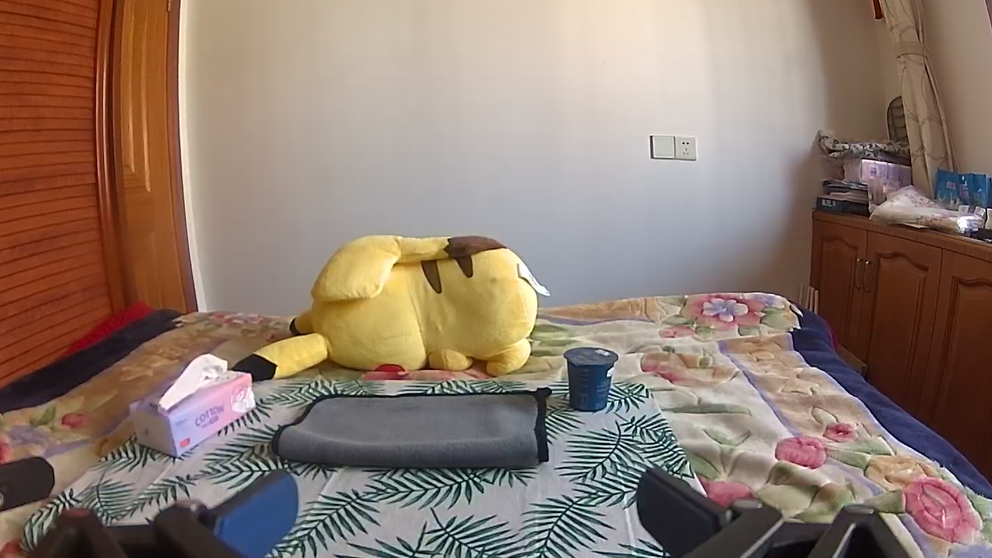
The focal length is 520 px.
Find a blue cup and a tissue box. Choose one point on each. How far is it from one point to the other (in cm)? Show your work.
Blue cup: pixel (589, 365), depth ≈ 59.8 cm
Tissue box: pixel (172, 431), depth ≈ 51.0 cm
Offset in the image plane ≈ 48.4 cm
Depth offset = 59.8 - 51.0 = 8.8 cm
Total distance = √(offset in the image plane² + depth offset²) = √(48.4² + 8.8²) = 49.2 cm
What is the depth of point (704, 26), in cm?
142.1
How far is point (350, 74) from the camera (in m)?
1.637
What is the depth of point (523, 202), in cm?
172.3
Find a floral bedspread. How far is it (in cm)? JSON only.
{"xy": [762, 425], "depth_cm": 58.0}
